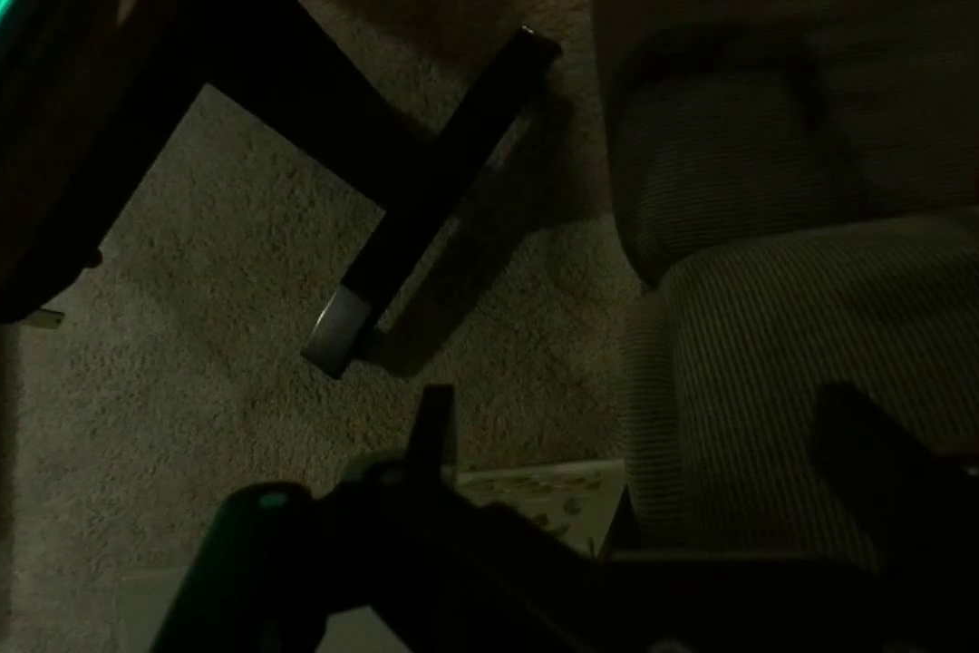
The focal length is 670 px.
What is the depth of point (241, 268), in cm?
118.8
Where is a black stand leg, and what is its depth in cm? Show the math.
Pixel: (508, 84)
Endpoints: (313, 363), (541, 37)
Apparent size = sqrt((541 - 313)**2 + (363 - 37)**2) = 398 px
Real size ~ 60.5 cm
Distance from the camera = focal length * real size / apparent size = 670 * 60.5 / 398 = 101.8 cm
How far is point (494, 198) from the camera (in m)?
1.105
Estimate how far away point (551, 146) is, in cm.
109.4
